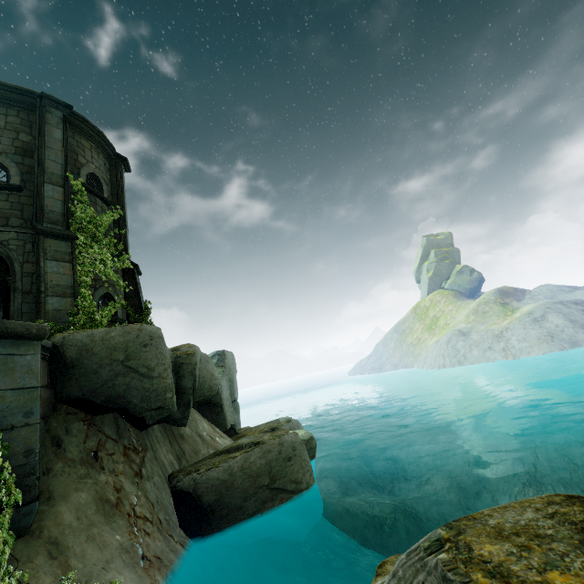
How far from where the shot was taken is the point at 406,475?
2417cm

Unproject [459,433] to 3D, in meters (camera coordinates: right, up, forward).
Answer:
(13.75, -11.65, 23.98)

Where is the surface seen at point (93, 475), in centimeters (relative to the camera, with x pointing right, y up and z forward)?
(-427, -396, 629)

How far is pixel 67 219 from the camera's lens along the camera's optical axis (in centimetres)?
1010

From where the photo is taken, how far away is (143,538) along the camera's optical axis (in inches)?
233

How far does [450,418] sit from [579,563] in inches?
1224

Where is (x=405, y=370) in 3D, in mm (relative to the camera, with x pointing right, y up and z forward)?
(18383, -12625, 47250)

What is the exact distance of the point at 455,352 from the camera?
33125mm

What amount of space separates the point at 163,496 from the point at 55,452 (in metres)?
2.62

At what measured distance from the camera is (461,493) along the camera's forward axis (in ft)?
64.2

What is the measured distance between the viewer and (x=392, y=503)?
1784cm

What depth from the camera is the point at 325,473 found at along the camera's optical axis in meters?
24.3

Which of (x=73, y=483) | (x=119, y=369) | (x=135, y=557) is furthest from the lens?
(x=119, y=369)

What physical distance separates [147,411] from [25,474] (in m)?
2.66

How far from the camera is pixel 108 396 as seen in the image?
7152 millimetres

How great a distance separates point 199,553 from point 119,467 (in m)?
2.63

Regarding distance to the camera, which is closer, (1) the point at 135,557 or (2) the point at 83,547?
(2) the point at 83,547

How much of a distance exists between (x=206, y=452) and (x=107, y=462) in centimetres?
328

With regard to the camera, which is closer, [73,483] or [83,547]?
[83,547]

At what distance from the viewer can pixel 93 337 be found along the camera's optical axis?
730 centimetres

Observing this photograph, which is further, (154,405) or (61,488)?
(154,405)

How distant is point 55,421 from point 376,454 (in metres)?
26.7

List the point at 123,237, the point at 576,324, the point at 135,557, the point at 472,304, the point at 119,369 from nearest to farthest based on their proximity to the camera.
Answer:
the point at 135,557
the point at 119,369
the point at 123,237
the point at 576,324
the point at 472,304
